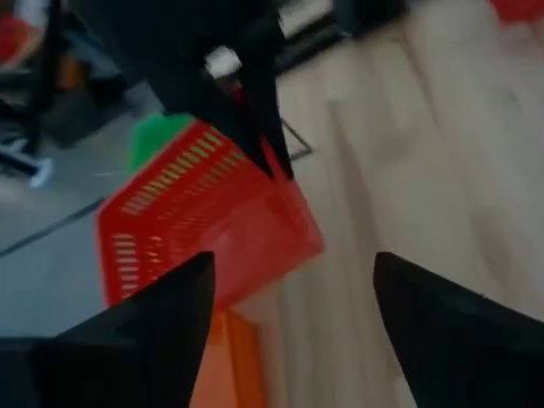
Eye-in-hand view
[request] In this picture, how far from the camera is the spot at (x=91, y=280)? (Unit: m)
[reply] 2.34 metres
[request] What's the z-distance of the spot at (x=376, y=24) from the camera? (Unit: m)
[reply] 0.62 metres
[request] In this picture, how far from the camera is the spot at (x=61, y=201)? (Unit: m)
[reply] 2.93 metres
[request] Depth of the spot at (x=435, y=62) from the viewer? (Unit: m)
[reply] 0.53 metres
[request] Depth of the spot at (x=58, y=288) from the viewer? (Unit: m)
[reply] 2.50 metres
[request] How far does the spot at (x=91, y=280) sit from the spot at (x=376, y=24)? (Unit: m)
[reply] 2.32 metres
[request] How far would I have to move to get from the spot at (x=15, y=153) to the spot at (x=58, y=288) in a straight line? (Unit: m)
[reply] 1.44 metres
